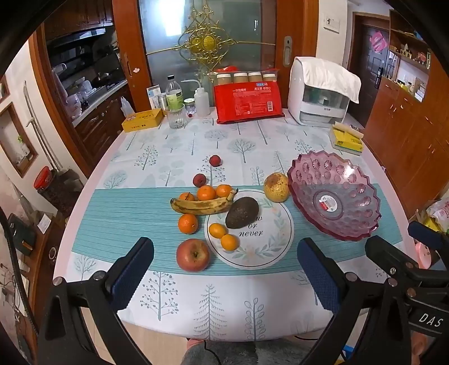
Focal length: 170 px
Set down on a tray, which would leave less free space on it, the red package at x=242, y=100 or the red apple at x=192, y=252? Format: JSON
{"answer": "the red package"}
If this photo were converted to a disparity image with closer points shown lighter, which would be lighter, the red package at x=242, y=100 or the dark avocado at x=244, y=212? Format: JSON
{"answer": "the dark avocado"}
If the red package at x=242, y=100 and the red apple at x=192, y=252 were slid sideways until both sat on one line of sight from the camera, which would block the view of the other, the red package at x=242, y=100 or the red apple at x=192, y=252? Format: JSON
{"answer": "the red apple"}
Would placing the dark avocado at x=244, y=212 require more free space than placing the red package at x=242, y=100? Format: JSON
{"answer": "no"}
